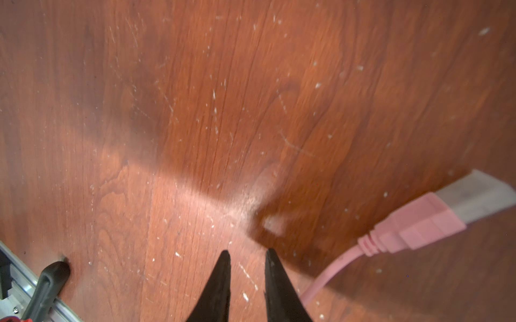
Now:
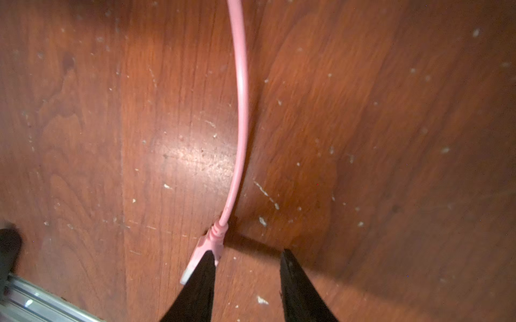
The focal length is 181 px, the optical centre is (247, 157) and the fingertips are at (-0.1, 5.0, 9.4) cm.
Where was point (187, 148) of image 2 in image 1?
[193, 231]
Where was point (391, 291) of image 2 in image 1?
out of view
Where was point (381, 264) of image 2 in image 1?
out of view
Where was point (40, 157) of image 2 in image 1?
[96, 216]
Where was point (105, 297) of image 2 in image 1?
out of view
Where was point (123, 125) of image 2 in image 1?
[153, 207]
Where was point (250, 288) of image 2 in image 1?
out of view
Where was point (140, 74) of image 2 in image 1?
[167, 178]
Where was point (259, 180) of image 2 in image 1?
[243, 264]
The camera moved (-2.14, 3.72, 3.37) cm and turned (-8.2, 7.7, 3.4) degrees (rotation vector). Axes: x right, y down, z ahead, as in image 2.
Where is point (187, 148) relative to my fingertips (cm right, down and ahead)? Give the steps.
In image 1: (193, 231)
Lens distortion: small, but non-square pixels can throw off triangulation
Depth ≈ 9.3 cm
Right of the camera = (x − centre x) × depth / focal length = (187 − 247) × 9.3 / 181 = -3.1 cm
Down from the camera = (y − centre y) × depth / focal length = (148 − 157) × 9.3 / 181 = -0.5 cm
Offset = (right, down, depth) − fingertips = (-3.1, -0.5, 9.3) − (-0.1, 5.0, 9.4) = (-3.0, -5.5, -0.1) cm
Between the fingers? no
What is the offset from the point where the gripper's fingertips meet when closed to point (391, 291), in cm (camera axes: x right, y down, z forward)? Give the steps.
In image 1: out of view, so can't triangulate
Depth ≈ 9.1 cm
Right of the camera ≈ 7.3 cm
Down from the camera ≈ 6.4 cm
Offset = (right, down, depth) − fingertips = (7.3, 6.4, 9.1) − (-0.1, 5.0, 9.4) = (7.4, 1.4, -0.3) cm
Between the fingers? no
